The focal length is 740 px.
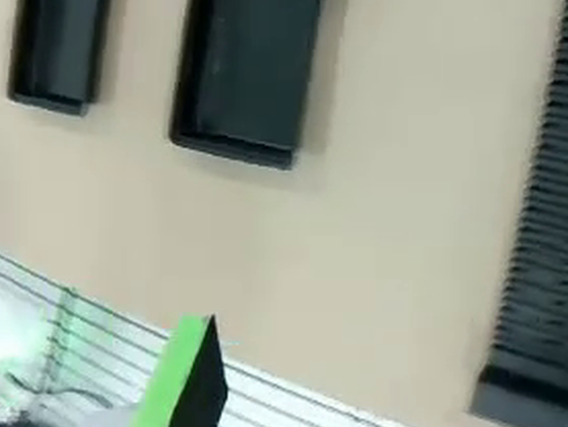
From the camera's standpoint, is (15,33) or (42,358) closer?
(15,33)

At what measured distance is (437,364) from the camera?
1.956 ft

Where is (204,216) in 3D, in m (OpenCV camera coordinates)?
(-0.077, 0.004, 0.706)

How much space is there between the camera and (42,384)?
1.049 m

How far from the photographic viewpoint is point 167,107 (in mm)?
716

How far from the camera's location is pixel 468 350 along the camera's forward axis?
1.904ft

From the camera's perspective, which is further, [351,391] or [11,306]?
[11,306]

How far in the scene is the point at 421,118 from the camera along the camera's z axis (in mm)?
578

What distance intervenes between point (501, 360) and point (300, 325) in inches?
7.62

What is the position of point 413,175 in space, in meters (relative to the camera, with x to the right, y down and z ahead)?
(0.104, -0.030, 0.588)

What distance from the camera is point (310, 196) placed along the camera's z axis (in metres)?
0.641

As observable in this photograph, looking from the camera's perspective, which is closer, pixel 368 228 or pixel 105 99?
pixel 368 228

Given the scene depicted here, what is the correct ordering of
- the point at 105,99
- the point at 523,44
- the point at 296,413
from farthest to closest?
1. the point at 296,413
2. the point at 105,99
3. the point at 523,44

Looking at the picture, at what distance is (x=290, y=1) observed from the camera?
628 millimetres

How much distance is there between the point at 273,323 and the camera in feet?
2.225

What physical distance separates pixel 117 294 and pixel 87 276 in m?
0.050

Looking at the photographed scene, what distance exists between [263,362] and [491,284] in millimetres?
238

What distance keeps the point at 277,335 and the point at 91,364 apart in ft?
1.491

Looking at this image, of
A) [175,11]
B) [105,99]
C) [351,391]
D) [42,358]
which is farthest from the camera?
[42,358]

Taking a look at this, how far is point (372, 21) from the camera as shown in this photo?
0.590 meters

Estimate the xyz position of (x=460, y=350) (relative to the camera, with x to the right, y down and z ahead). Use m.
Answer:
(0.142, 0.114, 0.585)

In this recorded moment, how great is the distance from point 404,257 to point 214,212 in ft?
0.644

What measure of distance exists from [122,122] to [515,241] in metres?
0.424
